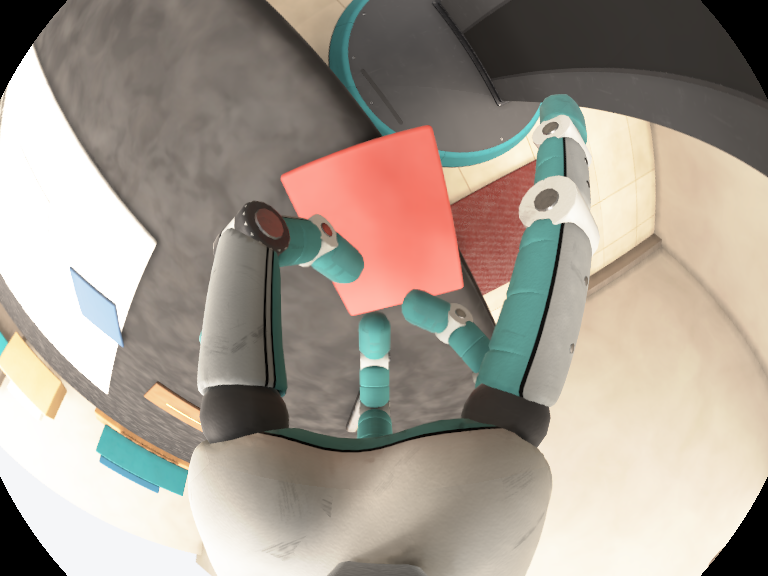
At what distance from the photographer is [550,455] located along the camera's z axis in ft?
2.555

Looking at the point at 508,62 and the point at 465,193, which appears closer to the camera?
the point at 508,62

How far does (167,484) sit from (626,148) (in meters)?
3.444

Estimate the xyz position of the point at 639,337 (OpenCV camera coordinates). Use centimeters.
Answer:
(124.5, 24.1, 79.9)

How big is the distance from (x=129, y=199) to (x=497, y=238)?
110.6cm

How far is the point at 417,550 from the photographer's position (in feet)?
0.066

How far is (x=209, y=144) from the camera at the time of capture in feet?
0.420

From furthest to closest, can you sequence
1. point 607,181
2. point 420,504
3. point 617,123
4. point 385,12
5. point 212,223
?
point 607,181 → point 617,123 → point 385,12 → point 212,223 → point 420,504

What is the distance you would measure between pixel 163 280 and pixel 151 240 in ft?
0.171

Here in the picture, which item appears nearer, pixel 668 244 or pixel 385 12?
pixel 385 12

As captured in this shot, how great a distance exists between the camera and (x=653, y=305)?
81.3cm

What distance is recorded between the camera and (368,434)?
118mm

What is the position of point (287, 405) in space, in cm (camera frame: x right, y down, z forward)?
(-14.8, 18.0, 34.8)

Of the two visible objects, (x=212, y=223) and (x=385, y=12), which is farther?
(x=385, y=12)

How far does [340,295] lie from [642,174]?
157.2cm

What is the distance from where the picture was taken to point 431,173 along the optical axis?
0.147 metres

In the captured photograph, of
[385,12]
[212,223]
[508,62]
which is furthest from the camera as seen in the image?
[385,12]

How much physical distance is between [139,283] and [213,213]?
0.514ft

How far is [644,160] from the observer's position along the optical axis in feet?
2.285

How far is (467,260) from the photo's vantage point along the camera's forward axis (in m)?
1.054

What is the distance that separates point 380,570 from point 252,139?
191 mm

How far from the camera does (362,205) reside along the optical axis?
0.524 ft

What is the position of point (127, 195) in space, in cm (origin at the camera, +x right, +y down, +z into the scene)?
(-22.7, -8.2, 13.6)
